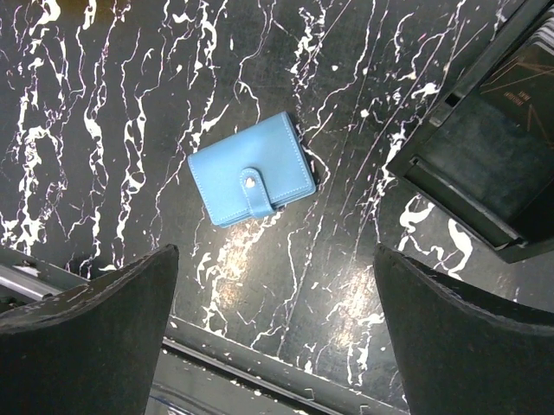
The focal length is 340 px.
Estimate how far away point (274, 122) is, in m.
0.303
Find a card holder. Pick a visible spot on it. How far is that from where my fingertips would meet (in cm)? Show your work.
Where the fingertips would meet: pixel (276, 255), depth ≈ 14.9 cm
Card holder: pixel (251, 173), depth ≈ 30.8 cm
Ahead = object depth - fingertip depth = 30.8 - 14.9 = 15.9 cm
Right of the fingertips ≈ -2.5 cm
Down from the fingertips ≈ -5.4 cm
Distance = sqrt(ahead^2 + right^2 + down^2) = sqrt(15.9^2 + (-2.5)^2 + (-5.4)^2) = 17.0 cm
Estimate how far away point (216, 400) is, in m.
0.369
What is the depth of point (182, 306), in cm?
36.9
